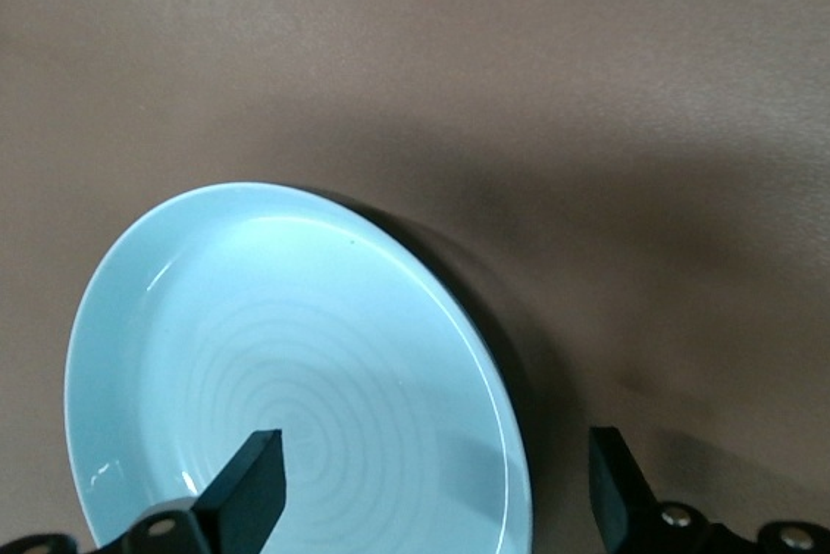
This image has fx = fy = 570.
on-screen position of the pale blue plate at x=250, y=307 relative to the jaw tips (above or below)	Above.
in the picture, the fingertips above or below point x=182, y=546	Above.
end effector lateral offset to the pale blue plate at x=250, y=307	Left 67 mm.
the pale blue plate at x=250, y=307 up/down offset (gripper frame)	Up 30 mm.
